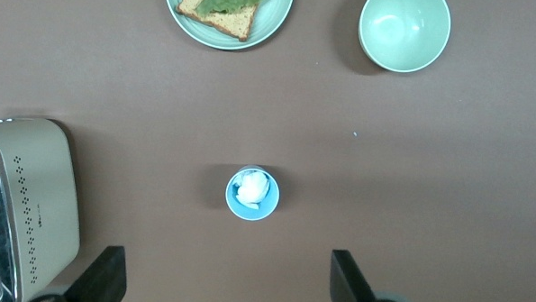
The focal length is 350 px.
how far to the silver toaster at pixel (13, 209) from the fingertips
Approximately 14.8 inches.
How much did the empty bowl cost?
The photo can't tell me its price.
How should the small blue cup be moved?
Grip its sides gently and keep it upright.
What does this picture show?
A brownish-grey surface seen from above holds a plate with bread and something green on it, an empty mint-green bowl, a small blue cup with something white inside, and a pale toaster-like appliance, with two dark gripper fingers at the bottom edge.
